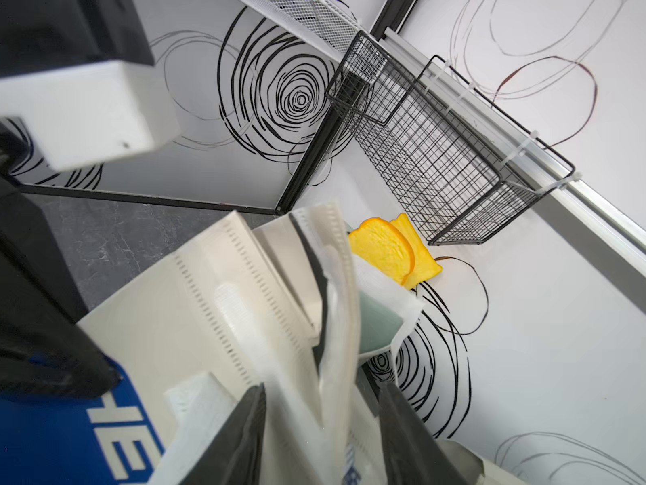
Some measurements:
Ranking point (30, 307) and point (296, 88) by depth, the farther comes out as point (296, 88).
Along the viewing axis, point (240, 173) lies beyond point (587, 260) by twenty-nine centimetres.
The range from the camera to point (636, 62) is thirty centimetres.
